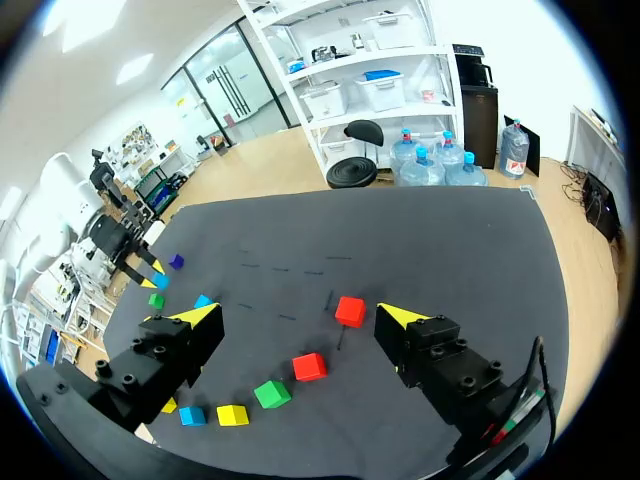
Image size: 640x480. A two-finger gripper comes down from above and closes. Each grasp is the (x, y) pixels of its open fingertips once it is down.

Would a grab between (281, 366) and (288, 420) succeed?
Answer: Yes

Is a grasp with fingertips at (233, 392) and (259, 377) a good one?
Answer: No

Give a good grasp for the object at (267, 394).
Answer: [[269, 410], [282, 378]]

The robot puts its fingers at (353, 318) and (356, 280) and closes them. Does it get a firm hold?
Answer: No

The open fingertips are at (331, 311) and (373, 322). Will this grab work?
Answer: Yes

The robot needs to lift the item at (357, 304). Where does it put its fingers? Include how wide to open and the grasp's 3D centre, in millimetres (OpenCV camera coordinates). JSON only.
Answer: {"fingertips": [[334, 312], [372, 318]], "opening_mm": 53, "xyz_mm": [62, 110, 262]}

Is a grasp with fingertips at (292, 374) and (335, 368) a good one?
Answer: Yes

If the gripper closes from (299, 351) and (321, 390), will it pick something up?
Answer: Yes

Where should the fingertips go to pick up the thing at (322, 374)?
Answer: [[294, 374], [332, 363]]

